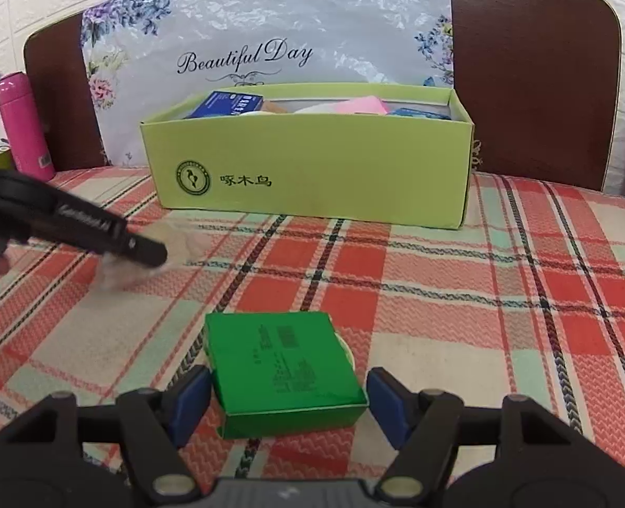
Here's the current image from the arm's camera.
**Question:** At what distance from the camera does pixel (x=289, y=358) appear? Give it in m.
**Answer:** 0.143

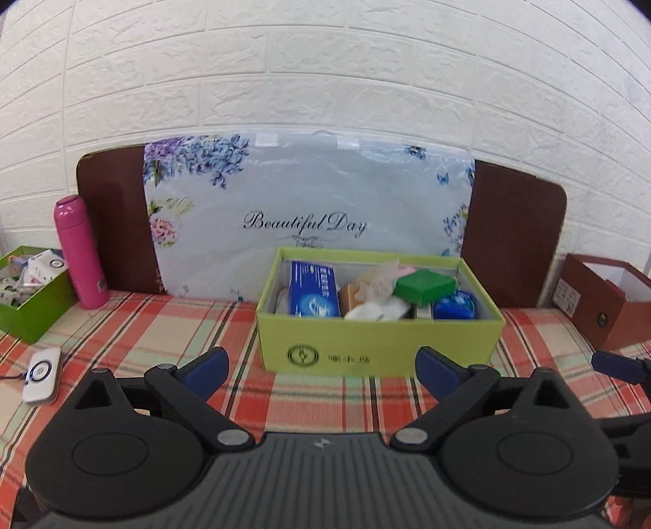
**Question:** At what distance from the camera does pixel (x=377, y=90) appear? Give it in m.
**Answer:** 0.351

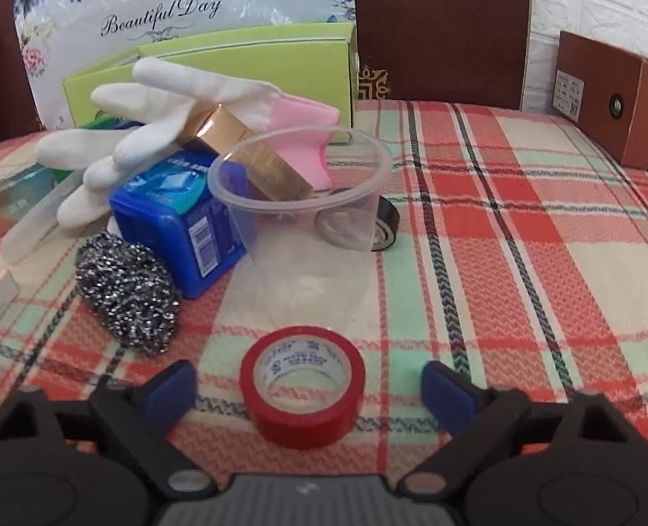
**Question:** At what distance from the camera does pixel (x=126, y=377) appear? Give it in m.
**Answer:** 0.157

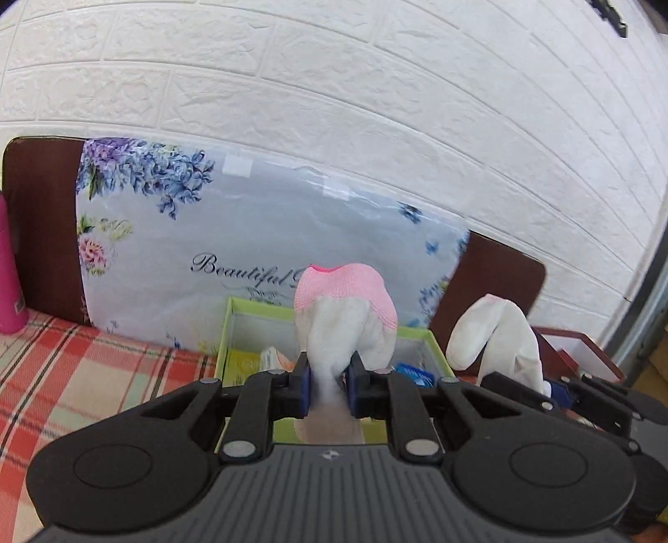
**Question:** At what distance from the camera does pixel (x=168, y=343) appear? Give it in m.
**Answer:** 0.377

